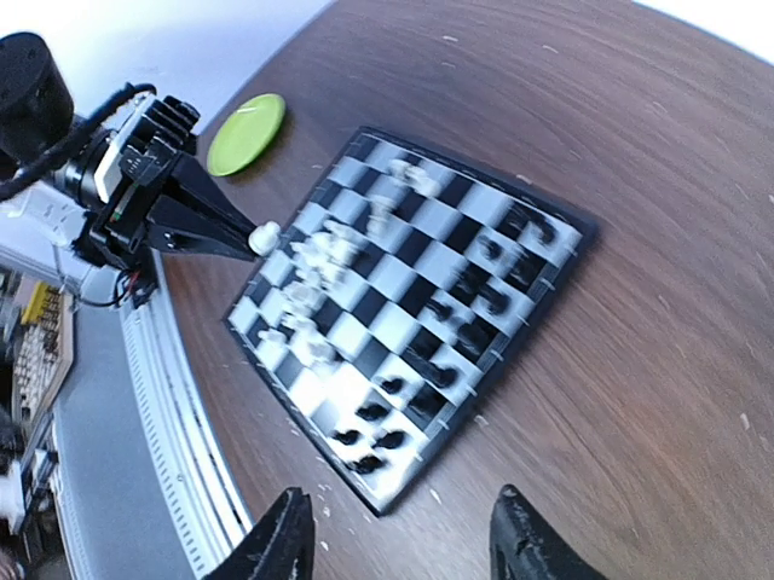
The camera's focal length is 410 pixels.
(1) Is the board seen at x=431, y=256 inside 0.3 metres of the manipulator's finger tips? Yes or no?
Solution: Yes
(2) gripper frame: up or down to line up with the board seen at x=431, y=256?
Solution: Down
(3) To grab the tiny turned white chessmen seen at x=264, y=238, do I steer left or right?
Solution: Left
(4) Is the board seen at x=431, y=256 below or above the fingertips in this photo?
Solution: Above
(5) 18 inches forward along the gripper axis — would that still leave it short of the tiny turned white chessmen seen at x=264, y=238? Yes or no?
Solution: No
